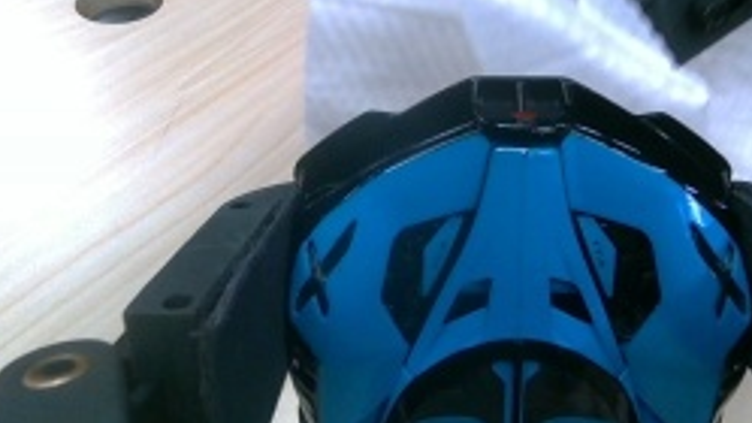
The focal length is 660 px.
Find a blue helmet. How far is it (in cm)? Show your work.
Location: (523, 309)
Opposite edges: (288, 312), (750, 312)
Size in the image = 750 - 288 = 462 px
Real size ≈ 6.0 cm
Distance from the camera = focal length · real size / size in the image = 660 · 6.0 / 462 = 8.6 cm
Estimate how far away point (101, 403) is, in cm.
5.9
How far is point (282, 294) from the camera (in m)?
0.086
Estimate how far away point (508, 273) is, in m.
0.080
